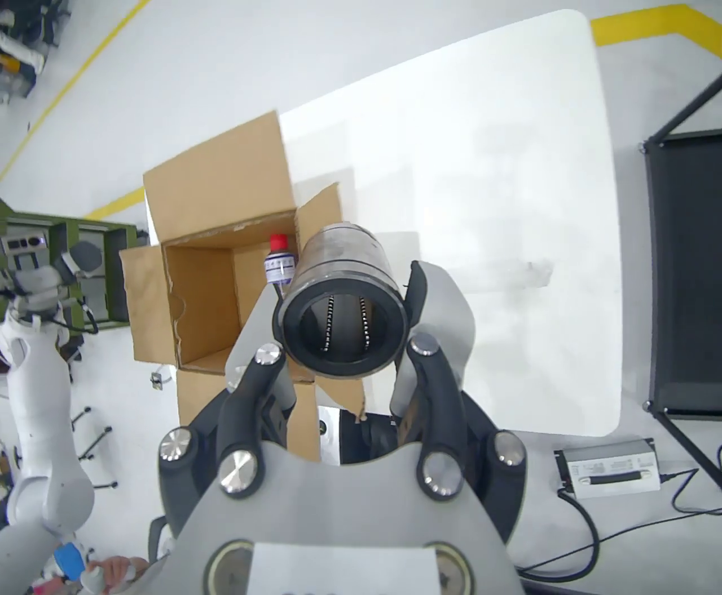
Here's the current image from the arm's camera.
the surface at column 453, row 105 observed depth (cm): 39.5
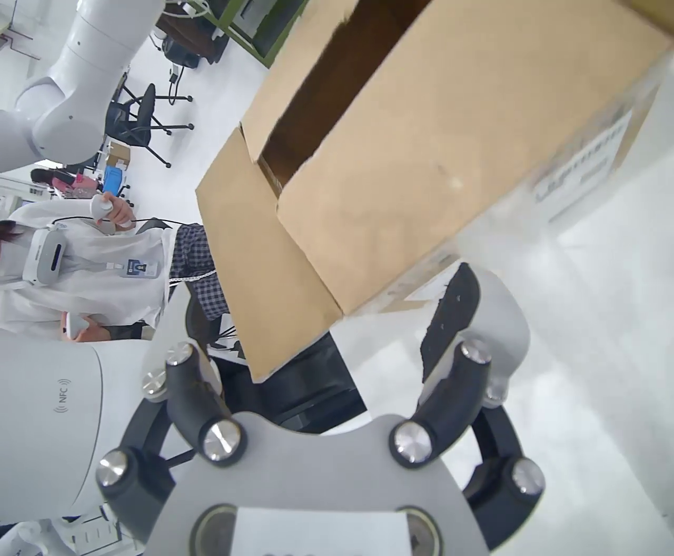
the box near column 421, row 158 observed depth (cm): 16.1
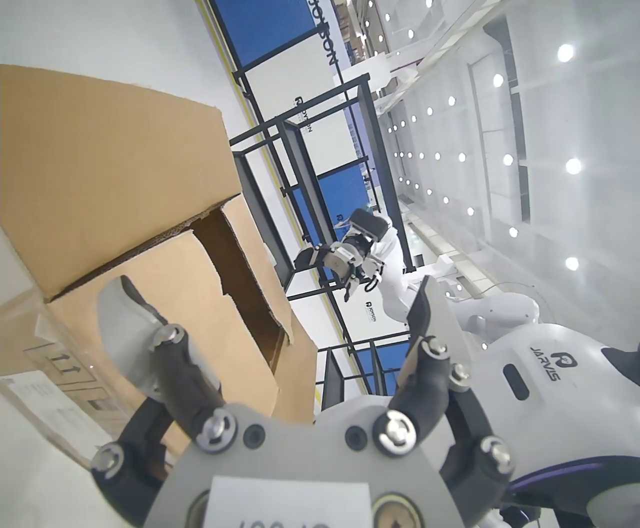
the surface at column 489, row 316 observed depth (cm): 55.9
